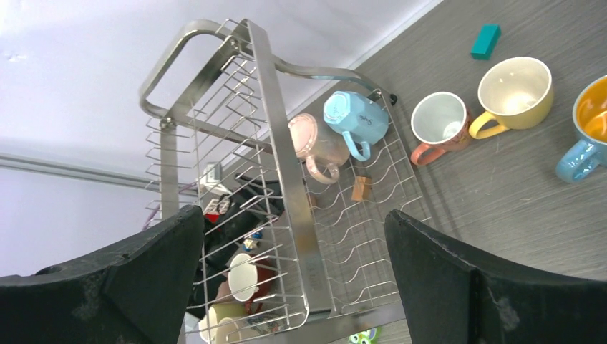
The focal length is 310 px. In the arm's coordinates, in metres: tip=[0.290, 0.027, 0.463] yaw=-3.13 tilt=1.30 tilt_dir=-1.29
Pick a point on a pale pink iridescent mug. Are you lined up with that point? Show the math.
Pale pink iridescent mug: at (321, 148)
Where the gripper would land, going straight down: (501, 255)
Gap right in the image ≈ -0.227 m
Gap up in the image ≈ 0.197 m
Image right, in the arm's axes = (cos(yaw), sin(yaw)) = (cos(-3.13), sin(-3.13)) = (-1.000, -0.012)
Image up, in the arm's axes = (-sin(yaw), cos(yaw)) = (0.012, -1.000)
Move = gap right · image right + gap up · image up = -0.227 · (-1.000, -0.012) + 0.197 · (0.012, -1.000) = (0.229, -0.194) m
New position = tip + move = (0.290, 0.027) + (0.229, -0.194) = (0.519, -0.167) m
Length of the move = √(0.229² + (-0.194)²) = 0.300 m
Lined up (within 0.02 m)? 0.300 ≥ 0.02, so no
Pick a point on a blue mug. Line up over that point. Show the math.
Blue mug: at (355, 116)
Where the gripper would land, going straight down: (501, 255)
Gap right in the image ≈ -0.145 m
Gap up in the image ≈ 0.229 m
Image right, in the arm's axes = (cos(yaw), sin(yaw)) = (cos(-3.13), sin(-3.13)) = (-1.000, -0.012)
Image up, in the arm's axes = (-sin(yaw), cos(yaw)) = (0.012, -1.000)
Move = gap right · image right + gap up · image up = -0.145 · (-1.000, -0.012) + 0.229 · (0.012, -1.000) = (0.148, -0.227) m
New position = tip + move = (0.290, 0.027) + (0.148, -0.227) = (0.438, -0.200) m
Length of the move = √(0.148² + (-0.227)²) = 0.271 m
Lined up to begin with (within 0.02 m)? 0.271 ≥ 0.02, so no
